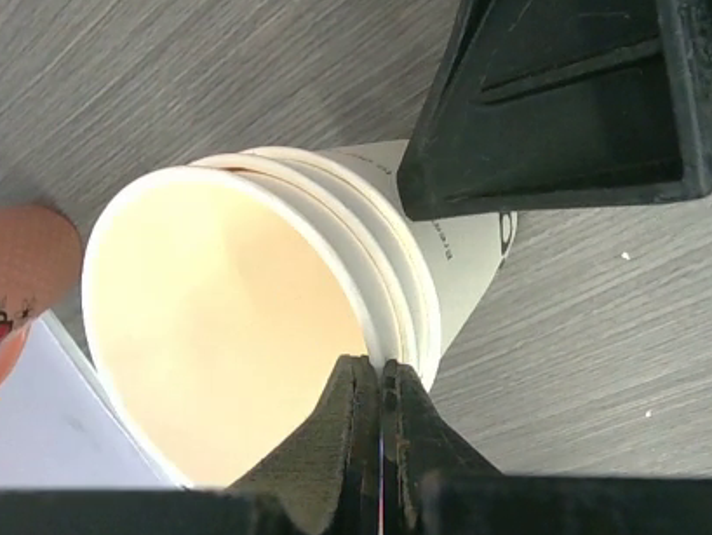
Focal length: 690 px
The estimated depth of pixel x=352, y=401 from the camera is 0.11 m.
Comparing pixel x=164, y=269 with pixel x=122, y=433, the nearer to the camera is pixel x=164, y=269.
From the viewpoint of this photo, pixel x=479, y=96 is 0.14 m away.
